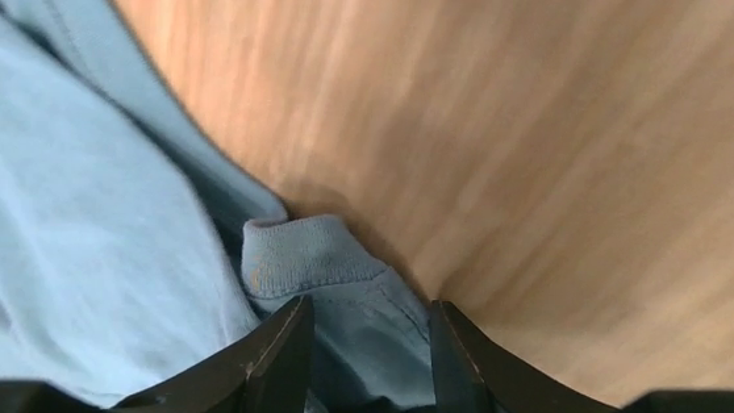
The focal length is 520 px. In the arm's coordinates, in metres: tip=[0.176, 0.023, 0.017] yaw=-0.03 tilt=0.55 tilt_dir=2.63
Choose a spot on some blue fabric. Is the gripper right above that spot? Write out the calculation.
Blue fabric: pixel (120, 253)
Spot straight below the gripper: (368, 308)
Offset right in the picture ~ -0.107 m
Offset up in the picture ~ -0.016 m, after correcting for the viewing angle (in raw pixels, the point is above the landing spot)
Picture right, in the arm's axes = (cos(yaw), sin(yaw)) = (cos(-0.03), sin(-0.03)) = (1.000, -0.030)
Picture up, in the arm's axes = (-sin(yaw), cos(yaw)) = (0.030, 1.000)
Move = offset right * picture right + offset up * picture up = -0.107 * (1.000, -0.030) + (-0.016) * (0.030, 1.000) = (-0.107, -0.013) m
New position = tip + move = (0.176, 0.023) + (-0.107, -0.013) = (0.069, 0.010) m
Length of the move = sqrt((-0.107)**2 + (-0.013)**2) = 0.108 m
Lined up (within 0.02 m)? 0.108 >= 0.02, so no
